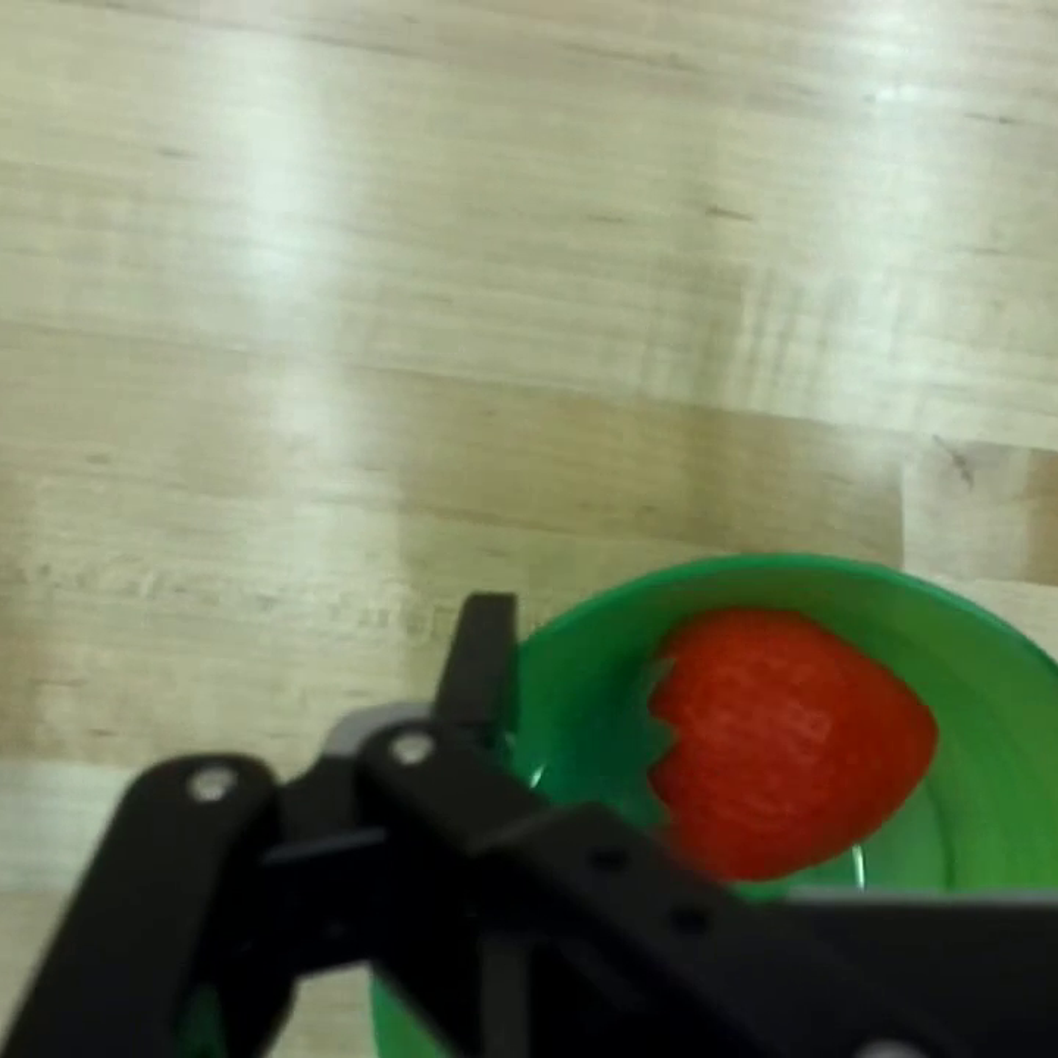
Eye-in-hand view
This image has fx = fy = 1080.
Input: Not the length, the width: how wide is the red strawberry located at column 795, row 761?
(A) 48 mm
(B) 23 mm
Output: A
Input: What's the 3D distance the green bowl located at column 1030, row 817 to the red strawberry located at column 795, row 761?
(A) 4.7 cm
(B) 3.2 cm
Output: A
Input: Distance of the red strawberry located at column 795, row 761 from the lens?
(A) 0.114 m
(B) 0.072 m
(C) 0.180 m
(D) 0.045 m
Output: C
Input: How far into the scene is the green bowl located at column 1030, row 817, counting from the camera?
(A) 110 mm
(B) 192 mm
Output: B
